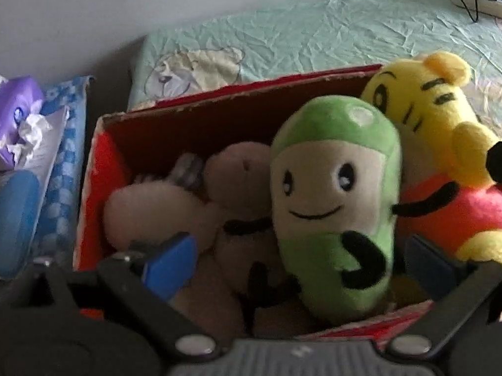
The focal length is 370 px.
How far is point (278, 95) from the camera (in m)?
0.29
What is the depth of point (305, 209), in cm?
18.5
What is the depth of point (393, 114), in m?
0.23
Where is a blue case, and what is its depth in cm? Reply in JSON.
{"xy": [13, 221], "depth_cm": 32.5}
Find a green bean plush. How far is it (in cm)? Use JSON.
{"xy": [336, 196], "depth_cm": 18.2}
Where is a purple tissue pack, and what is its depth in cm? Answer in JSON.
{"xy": [10, 117], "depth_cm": 40.8}
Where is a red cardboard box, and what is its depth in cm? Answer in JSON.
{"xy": [244, 95], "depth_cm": 27.8}
